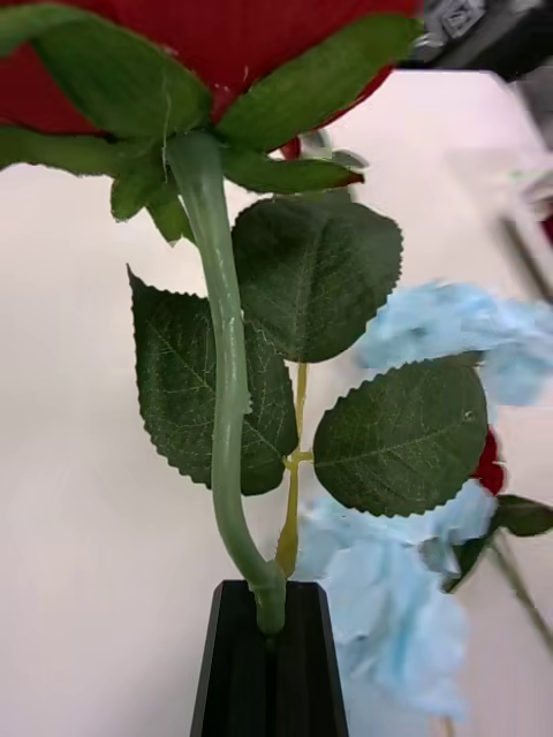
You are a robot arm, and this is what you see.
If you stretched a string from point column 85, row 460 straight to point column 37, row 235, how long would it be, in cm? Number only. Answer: 13.8
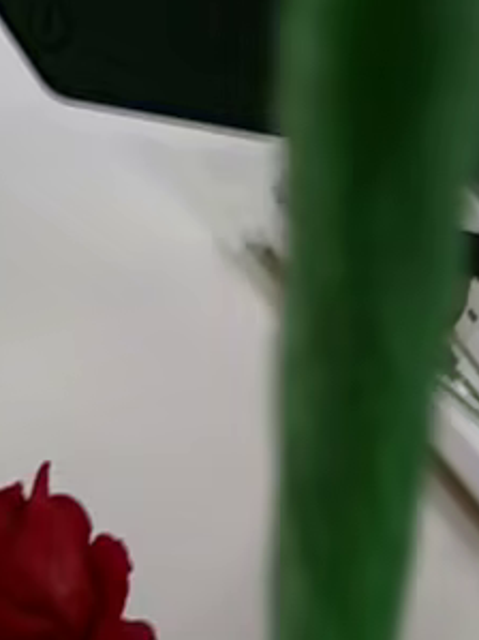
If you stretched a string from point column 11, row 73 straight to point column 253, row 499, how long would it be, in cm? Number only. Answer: 34.9
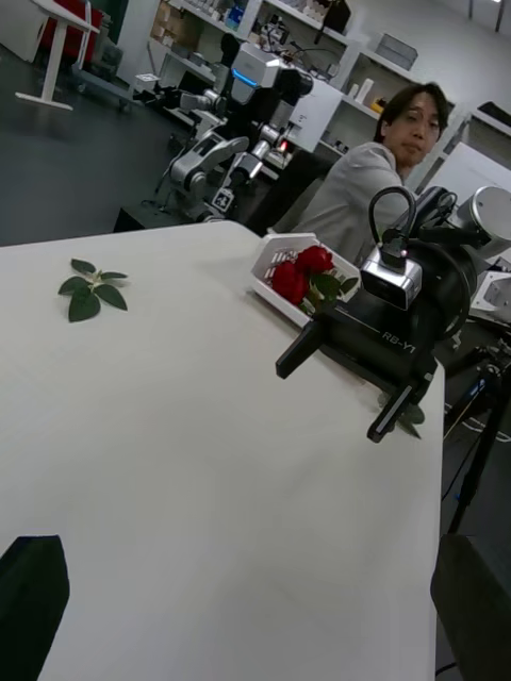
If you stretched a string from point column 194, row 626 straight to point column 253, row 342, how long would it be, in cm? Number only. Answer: 46.2
